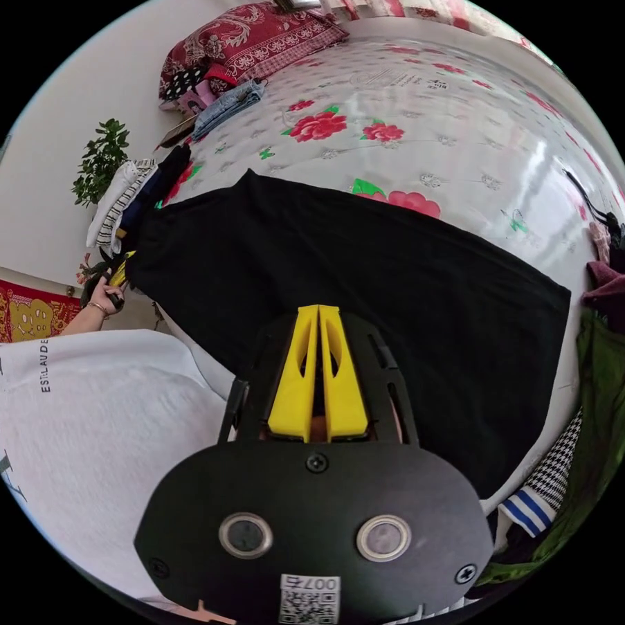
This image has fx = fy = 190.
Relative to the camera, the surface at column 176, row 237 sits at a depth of 17.5 inches.
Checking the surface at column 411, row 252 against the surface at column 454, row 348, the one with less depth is the surface at column 454, row 348.
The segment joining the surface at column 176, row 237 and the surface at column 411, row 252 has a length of 22.7 inches.
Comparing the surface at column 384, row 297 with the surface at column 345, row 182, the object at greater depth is the surface at column 345, row 182.
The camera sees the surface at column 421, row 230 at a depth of 10.4 inches.
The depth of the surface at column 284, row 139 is 16.8 inches.
